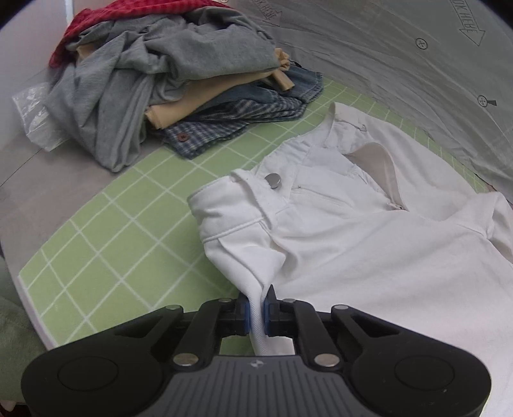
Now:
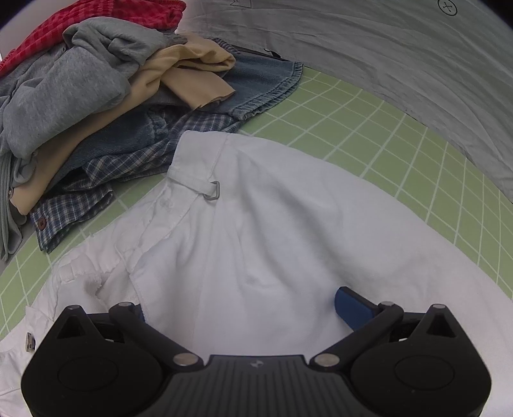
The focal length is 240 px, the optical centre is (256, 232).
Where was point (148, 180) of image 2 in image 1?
[265, 124]
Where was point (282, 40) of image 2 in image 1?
[304, 55]
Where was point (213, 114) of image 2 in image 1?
[288, 97]
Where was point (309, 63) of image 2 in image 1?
[323, 73]
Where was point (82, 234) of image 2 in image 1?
[228, 148]
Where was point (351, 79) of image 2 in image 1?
[353, 87]
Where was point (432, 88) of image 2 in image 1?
[406, 94]
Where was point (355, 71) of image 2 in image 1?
[356, 82]
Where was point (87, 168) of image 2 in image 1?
[238, 104]
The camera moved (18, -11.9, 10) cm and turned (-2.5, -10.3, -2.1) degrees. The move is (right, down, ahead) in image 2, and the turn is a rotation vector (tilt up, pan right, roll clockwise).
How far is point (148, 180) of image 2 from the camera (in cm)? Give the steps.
In image 1: (265, 124)
Lens distortion: too large to triangulate
Estimated depth ≈ 20.9 cm
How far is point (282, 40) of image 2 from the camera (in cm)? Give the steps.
In image 1: (304, 55)
Lens distortion: too large to triangulate
Estimated depth ≈ 34.8 cm
